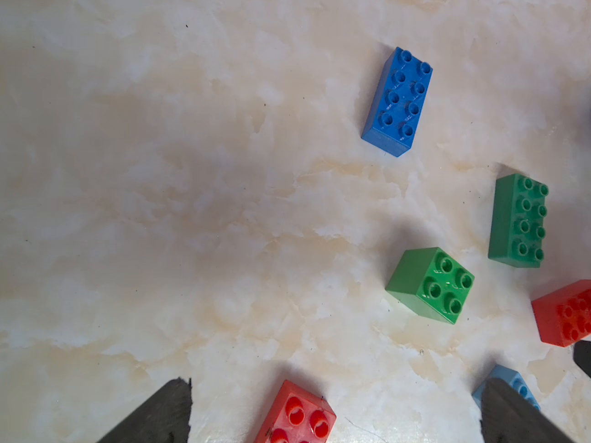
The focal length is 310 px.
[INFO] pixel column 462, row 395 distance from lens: 0.204 m
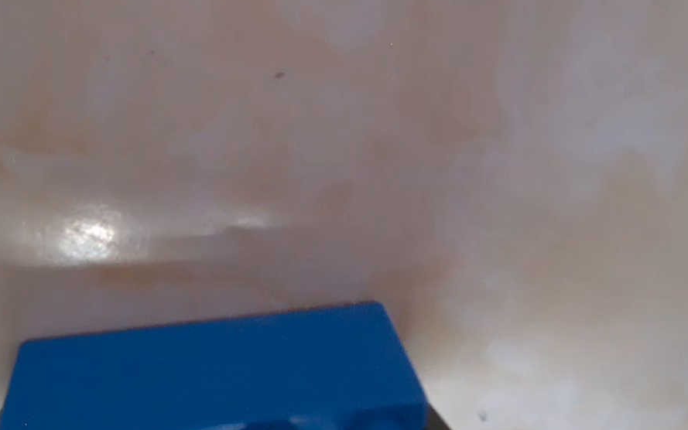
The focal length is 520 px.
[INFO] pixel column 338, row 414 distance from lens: 0.082 m
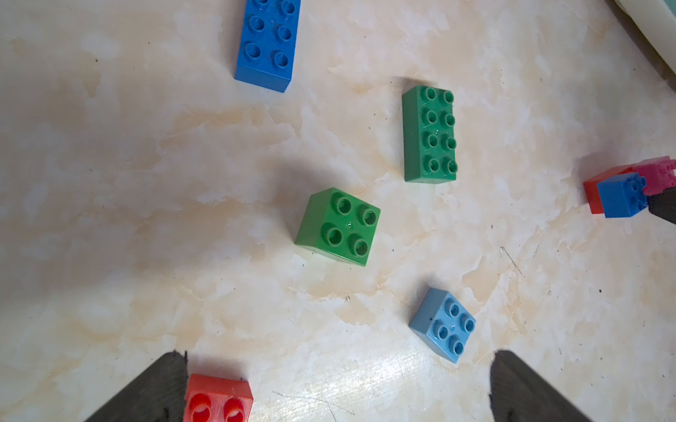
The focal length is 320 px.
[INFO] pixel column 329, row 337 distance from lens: 0.202 m
